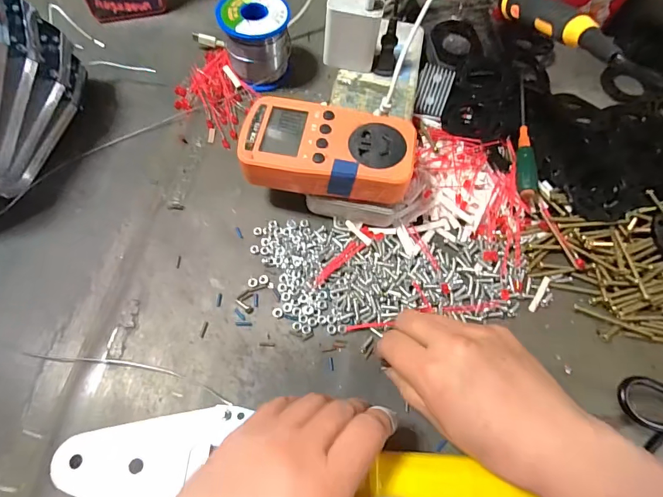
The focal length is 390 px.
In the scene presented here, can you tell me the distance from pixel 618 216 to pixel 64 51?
1.597 feet

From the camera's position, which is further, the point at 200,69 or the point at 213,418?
the point at 200,69

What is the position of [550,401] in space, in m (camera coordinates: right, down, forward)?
(0.112, 0.078, 0.206)

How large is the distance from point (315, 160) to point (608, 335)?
0.260 m

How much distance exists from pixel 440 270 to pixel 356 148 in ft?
0.385

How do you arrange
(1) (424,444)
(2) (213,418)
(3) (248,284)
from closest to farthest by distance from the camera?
(2) (213,418) → (1) (424,444) → (3) (248,284)

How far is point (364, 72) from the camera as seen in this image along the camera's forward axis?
0.363 metres

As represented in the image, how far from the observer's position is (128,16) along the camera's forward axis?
41.3 centimetres

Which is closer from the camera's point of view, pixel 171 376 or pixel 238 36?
pixel 171 376

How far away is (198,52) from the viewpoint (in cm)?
40.0

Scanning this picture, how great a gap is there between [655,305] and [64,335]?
0.445 metres

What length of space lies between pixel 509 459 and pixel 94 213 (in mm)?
336

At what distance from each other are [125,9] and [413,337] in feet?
1.455

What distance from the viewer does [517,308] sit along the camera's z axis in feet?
1.018

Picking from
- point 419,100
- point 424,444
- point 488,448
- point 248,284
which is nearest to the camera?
point 488,448

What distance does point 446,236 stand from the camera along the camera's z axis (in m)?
0.332

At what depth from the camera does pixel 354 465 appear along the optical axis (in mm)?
189

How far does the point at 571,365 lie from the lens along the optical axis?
0.979ft

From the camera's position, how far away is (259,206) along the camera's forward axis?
33.1 centimetres

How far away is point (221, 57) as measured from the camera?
0.392 m

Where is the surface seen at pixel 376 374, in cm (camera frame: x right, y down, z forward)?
(3.2, 9.0, 28.5)

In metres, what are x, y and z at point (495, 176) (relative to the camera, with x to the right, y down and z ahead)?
(0.145, -0.064, 0.347)
